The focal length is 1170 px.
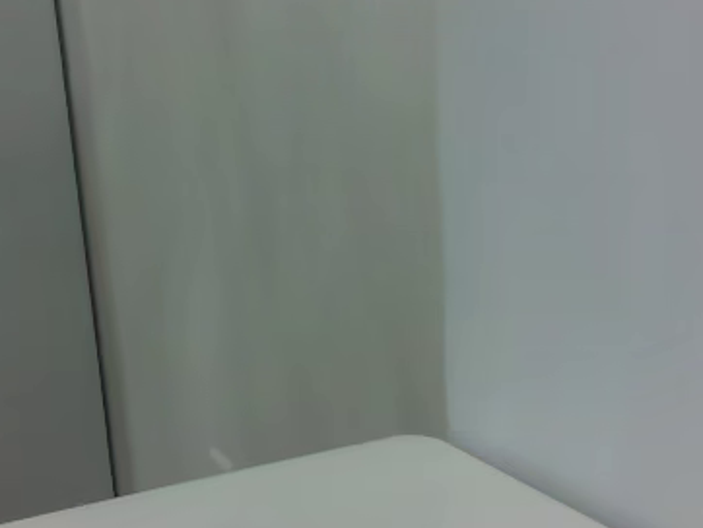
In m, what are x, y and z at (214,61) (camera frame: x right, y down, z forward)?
(-0.168, -0.250, 1.446)

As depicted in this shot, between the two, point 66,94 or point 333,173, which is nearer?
point 333,173

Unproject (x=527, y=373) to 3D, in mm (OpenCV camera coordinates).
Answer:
(110, 69, 748)

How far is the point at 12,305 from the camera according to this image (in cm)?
202.3

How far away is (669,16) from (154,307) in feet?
4.250

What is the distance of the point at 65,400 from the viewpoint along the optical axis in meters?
2.093

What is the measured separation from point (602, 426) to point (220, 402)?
3.242ft

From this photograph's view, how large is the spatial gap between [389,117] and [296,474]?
1.410 feet

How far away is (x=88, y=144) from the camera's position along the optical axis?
196.2 centimetres

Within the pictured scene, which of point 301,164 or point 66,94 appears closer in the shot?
point 301,164

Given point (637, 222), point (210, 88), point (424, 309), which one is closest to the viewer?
point (637, 222)

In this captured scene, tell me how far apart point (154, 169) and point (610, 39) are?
3.741ft

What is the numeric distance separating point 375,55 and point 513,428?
1.533ft

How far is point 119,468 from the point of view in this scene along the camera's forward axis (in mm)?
2128

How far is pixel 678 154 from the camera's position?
0.607 m

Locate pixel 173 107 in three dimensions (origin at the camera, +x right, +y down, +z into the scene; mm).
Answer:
(-242, -213, 1594)

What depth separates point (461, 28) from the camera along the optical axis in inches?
29.62

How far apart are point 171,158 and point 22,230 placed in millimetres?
509

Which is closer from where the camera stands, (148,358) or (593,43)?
(593,43)

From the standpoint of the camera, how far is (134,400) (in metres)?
1.971

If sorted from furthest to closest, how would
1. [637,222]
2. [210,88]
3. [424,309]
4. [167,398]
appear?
1. [167,398]
2. [210,88]
3. [424,309]
4. [637,222]

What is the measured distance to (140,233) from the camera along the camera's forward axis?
1.793 metres

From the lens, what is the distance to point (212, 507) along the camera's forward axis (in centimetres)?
74.2
